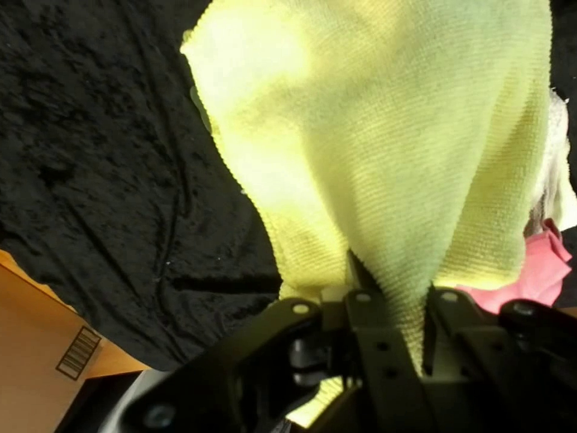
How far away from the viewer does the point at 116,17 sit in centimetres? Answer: 35.4 centimetres.
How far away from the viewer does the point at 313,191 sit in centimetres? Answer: 15.3 centimetres.
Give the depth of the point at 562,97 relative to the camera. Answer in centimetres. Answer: 31.0 centimetres.
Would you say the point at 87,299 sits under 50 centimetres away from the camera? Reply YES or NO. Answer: NO.
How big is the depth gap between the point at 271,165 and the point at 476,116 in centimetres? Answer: 2.4 centimetres.
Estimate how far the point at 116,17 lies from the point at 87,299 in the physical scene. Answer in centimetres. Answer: 45.7 centimetres.
